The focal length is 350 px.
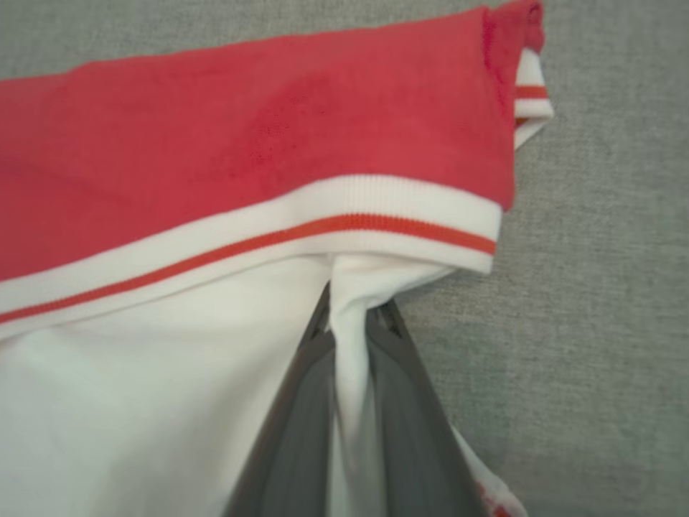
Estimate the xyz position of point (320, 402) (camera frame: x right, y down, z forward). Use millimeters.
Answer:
(-5, 28, 69)

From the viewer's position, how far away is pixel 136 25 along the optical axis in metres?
0.125

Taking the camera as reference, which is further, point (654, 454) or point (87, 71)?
point (87, 71)

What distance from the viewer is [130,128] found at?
0.366 ft

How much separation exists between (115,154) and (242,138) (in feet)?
0.143

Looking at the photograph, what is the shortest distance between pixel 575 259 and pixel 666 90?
0.198 feet

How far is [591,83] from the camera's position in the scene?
0.105 metres

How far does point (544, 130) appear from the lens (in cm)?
10.3

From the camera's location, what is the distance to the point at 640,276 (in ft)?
0.312

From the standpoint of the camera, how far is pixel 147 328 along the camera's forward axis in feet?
0.333

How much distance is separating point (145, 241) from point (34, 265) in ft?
0.124

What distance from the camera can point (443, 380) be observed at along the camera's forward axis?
0.096m

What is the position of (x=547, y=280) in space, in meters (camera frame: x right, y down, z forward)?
(0.056, 0.006, 0.097)

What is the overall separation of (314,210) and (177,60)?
7.4 centimetres

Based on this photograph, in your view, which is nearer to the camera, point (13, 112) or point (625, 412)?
point (625, 412)

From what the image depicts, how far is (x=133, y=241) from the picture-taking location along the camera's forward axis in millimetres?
105
